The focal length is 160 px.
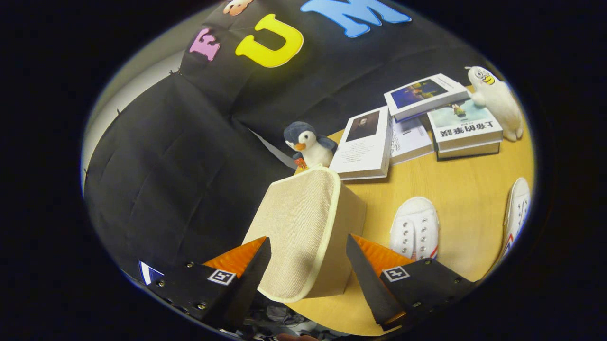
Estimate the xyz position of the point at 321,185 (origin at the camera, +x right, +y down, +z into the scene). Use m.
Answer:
(0.021, 0.017, 0.254)

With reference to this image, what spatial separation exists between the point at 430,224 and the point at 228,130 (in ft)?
4.001

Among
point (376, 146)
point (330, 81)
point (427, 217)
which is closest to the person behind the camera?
point (427, 217)

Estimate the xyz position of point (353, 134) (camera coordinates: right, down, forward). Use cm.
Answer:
(14.4, -15.7, 47.3)

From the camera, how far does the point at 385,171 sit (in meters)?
0.325

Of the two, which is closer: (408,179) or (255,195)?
(408,179)

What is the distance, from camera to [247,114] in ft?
3.072

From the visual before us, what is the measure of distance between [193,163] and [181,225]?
0.467m

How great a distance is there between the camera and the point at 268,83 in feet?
2.159

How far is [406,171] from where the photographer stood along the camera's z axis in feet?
1.065

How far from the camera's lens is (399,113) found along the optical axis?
0.309 meters

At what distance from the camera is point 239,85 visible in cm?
71.1

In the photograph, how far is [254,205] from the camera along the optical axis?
3.366 feet

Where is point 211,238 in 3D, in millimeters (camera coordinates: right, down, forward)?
(-617, 452, 778)

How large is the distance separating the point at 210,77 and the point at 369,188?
120.0 centimetres

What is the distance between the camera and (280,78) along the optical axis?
2.014ft

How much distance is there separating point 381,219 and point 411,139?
23.8cm

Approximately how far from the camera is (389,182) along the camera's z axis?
349mm

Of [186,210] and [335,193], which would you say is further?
[186,210]

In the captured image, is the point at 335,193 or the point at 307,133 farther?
the point at 307,133

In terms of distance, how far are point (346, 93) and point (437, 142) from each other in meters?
0.509

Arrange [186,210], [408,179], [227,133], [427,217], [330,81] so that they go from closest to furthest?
[427,217], [408,179], [330,81], [186,210], [227,133]

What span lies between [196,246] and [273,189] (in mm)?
815
